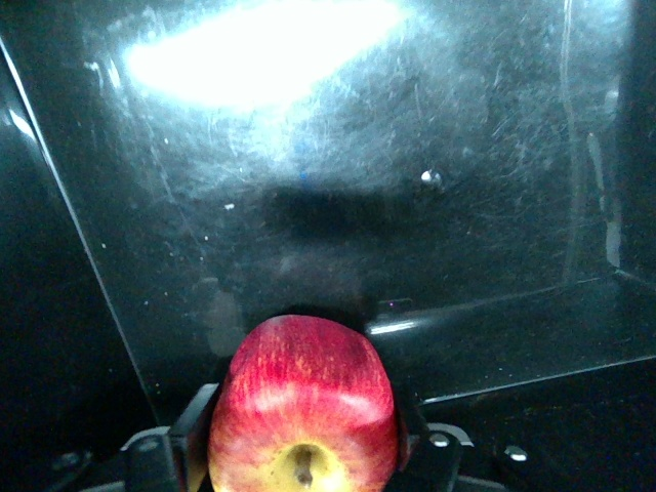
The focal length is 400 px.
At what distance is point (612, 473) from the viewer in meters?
0.150

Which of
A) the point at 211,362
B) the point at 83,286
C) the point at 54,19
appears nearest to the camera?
the point at 54,19

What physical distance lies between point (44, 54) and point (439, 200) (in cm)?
15.7

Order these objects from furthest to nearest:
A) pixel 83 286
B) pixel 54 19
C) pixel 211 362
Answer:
pixel 211 362, pixel 83 286, pixel 54 19

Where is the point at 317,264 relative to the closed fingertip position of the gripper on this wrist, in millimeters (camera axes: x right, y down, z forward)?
(4, -56, 6)

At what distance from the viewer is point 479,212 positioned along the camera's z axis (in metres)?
0.165

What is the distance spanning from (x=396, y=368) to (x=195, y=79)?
0.490 feet

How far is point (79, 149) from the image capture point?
0.152m

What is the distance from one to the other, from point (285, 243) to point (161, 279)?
5.6 cm

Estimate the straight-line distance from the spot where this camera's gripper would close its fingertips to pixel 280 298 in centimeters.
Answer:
4.4

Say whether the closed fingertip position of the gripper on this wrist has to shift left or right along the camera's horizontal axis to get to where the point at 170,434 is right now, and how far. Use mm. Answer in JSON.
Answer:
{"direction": "left", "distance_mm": 38}

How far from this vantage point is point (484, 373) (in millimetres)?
189

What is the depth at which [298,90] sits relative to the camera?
0.148 meters

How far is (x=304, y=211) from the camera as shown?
0.163 meters

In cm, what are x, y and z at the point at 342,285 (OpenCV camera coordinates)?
(0.5, 1.5, 17.3)

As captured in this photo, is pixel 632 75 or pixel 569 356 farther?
pixel 569 356

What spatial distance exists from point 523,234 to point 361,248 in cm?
6.9

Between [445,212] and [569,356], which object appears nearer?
[445,212]

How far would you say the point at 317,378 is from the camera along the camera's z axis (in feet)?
0.413

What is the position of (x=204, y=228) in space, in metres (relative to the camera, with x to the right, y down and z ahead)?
(-0.052, -0.009, 0.163)

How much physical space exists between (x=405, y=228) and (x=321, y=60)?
72 mm

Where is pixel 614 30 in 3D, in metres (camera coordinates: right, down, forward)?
(0.104, -0.081, 0.145)

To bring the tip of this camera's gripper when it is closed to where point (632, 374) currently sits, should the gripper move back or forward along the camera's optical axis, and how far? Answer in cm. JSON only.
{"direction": "forward", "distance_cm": 2.2}

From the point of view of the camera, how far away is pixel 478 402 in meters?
0.189

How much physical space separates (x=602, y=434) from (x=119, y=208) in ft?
0.723

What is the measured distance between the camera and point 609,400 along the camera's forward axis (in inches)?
7.04

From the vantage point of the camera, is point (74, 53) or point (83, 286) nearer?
point (74, 53)
